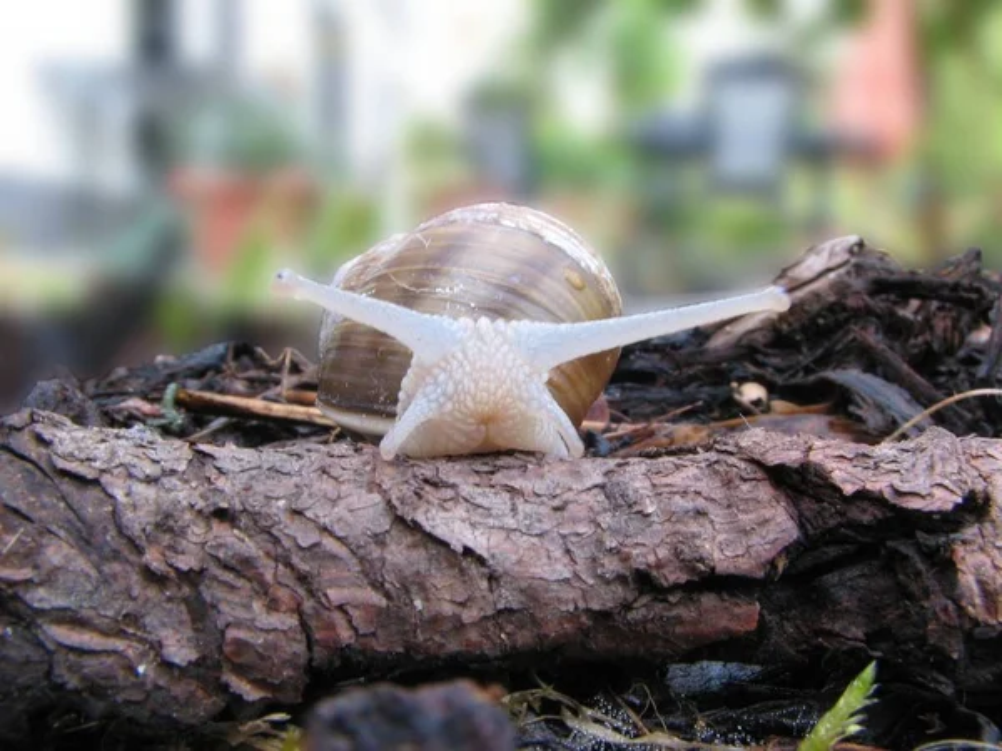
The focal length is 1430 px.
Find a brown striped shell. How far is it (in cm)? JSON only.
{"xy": [465, 287], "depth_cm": 16.7}
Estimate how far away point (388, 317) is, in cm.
16.3
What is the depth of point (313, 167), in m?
0.25
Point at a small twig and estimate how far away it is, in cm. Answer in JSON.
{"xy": [249, 408], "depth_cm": 19.0}
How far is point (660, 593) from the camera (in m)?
0.14
